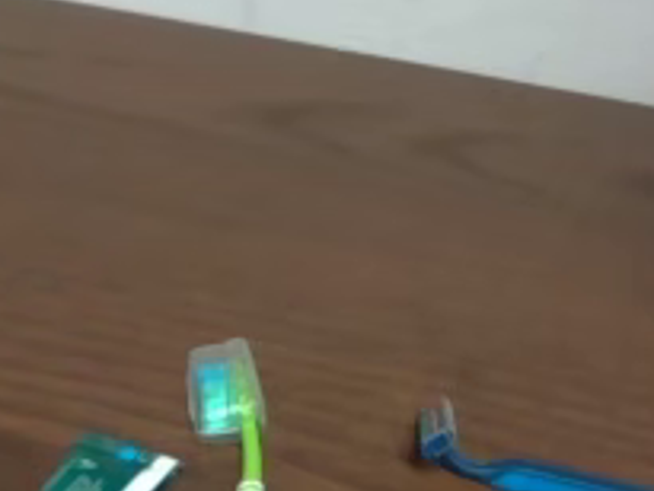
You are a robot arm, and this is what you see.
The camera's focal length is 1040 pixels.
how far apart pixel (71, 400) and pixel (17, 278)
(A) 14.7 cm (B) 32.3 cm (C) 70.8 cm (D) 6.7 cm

(D) 6.7 cm

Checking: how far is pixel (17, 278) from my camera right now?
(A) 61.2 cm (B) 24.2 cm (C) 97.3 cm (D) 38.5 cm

(D) 38.5 cm

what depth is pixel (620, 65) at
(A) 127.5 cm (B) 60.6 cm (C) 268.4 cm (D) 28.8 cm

(B) 60.6 cm

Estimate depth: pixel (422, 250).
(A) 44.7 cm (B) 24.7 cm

(A) 44.7 cm

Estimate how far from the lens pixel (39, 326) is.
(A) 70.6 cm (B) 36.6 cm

(B) 36.6 cm

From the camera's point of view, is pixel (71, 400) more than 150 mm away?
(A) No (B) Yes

(B) Yes

